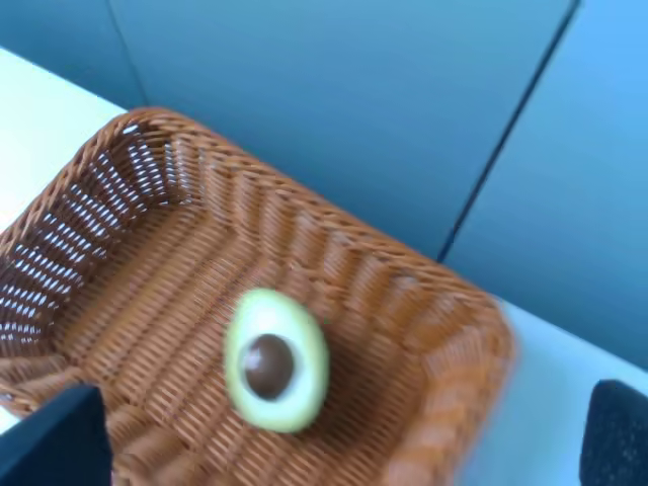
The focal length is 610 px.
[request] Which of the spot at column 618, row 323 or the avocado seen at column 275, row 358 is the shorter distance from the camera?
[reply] The spot at column 618, row 323 and the avocado seen at column 275, row 358 differ in depth, and the closer of them is the avocado seen at column 275, row 358.
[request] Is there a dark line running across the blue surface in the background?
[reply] Yes, a dark line runs across the blue surface.
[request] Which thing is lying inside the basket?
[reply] A halved avocado with a brown pit is in the basket.
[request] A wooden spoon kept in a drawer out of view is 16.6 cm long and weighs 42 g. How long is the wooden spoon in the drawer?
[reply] 16.6 cm
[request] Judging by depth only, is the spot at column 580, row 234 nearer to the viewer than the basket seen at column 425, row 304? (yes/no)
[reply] No.
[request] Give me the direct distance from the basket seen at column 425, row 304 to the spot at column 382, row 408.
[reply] Measured point to point, the basket seen at column 425, row 304 and the spot at column 382, row 408 are 0.077 m apart.
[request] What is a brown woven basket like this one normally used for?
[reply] Holding or storing items
